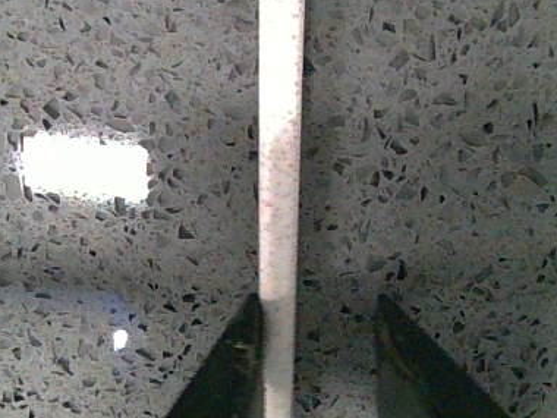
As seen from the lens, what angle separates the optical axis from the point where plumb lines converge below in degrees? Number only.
19
